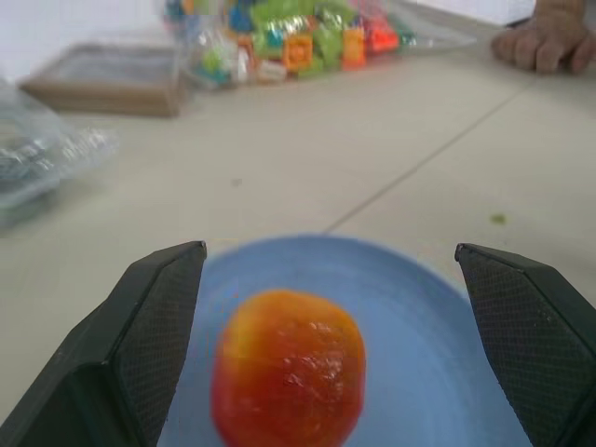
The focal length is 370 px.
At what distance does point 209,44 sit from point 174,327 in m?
0.394

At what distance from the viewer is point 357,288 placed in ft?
0.722

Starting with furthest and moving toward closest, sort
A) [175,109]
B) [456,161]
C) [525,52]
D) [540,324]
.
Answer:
1. [525,52]
2. [175,109]
3. [456,161]
4. [540,324]

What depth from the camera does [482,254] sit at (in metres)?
0.091

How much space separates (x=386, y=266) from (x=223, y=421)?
5.09 inches

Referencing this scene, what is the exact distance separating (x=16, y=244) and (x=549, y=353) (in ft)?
1.030

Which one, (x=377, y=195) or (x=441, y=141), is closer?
(x=377, y=195)

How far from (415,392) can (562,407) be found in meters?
0.126

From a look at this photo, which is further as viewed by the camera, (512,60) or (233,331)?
(512,60)

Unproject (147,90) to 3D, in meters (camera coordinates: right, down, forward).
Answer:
(-0.154, -0.138, 0.371)

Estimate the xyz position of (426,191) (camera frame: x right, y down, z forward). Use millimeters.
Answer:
(103, -28, 299)

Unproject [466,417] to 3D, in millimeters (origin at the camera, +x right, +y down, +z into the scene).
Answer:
(77, 89, 169)

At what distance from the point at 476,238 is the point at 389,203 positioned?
0.067m

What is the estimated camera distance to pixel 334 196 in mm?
292

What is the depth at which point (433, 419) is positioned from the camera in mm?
169

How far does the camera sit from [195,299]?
9.3 cm

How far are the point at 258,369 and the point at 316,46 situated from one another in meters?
0.402

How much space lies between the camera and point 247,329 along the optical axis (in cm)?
14.0

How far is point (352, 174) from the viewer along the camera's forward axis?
31.4 cm

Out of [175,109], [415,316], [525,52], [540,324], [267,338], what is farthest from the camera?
[525,52]

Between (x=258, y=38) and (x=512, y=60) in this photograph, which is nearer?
(x=258, y=38)

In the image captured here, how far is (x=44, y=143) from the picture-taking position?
26.3 centimetres

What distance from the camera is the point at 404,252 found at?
0.249 meters
